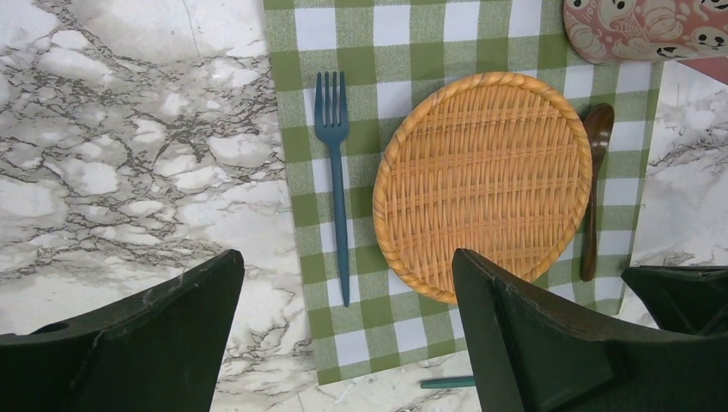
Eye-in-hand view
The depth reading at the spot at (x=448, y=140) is 26.7 cm.
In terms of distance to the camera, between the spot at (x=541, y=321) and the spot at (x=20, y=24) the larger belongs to the spot at (x=20, y=24).
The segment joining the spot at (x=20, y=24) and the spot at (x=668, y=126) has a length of 47.5 cm.
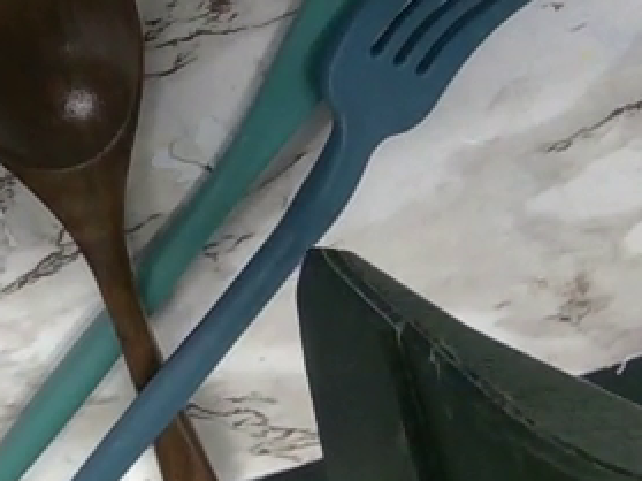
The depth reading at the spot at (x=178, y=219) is 17.5 cm.
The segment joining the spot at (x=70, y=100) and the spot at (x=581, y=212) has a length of 9.8 cm.
